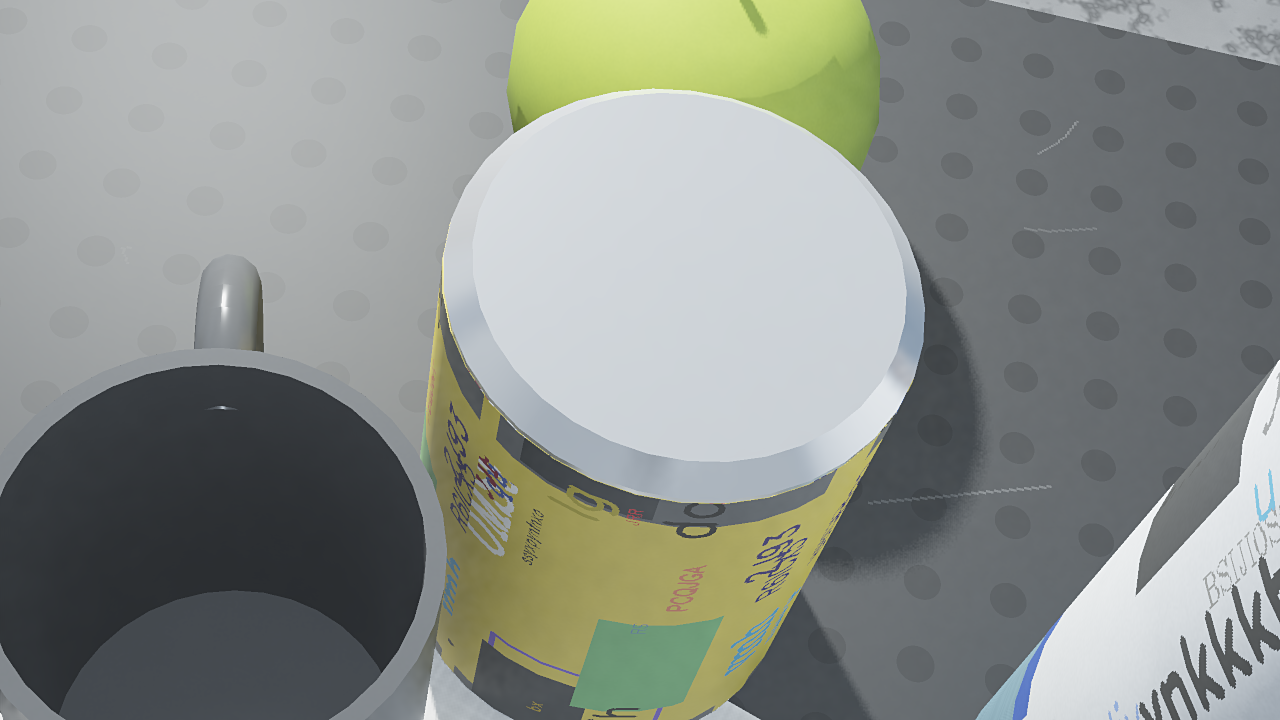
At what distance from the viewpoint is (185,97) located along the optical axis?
42.4 cm

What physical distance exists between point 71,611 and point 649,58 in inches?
5.74

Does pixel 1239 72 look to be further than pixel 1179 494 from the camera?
Yes

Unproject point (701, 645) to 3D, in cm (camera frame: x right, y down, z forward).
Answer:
(1.0, 4.8, 32.1)

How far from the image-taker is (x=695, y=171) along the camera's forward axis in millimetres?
296

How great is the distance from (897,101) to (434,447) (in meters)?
0.187

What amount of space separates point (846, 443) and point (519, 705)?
0.102 meters

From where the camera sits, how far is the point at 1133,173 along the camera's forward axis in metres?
0.454

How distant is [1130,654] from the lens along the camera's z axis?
0.280 meters

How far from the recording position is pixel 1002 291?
1.413ft

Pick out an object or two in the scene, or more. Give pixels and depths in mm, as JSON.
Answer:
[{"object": "mug", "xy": [217, 540], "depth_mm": 342}]

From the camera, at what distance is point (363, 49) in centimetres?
43.8

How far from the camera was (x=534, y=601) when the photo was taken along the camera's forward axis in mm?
312

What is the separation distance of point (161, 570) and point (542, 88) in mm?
118

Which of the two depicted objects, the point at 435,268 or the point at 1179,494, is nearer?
the point at 1179,494

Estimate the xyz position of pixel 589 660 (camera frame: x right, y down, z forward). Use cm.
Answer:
(-0.9, 5.1, 32.3)

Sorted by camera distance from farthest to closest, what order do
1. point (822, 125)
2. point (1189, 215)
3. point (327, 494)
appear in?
1. point (1189, 215)
2. point (822, 125)
3. point (327, 494)

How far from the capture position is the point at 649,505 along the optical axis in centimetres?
27.3
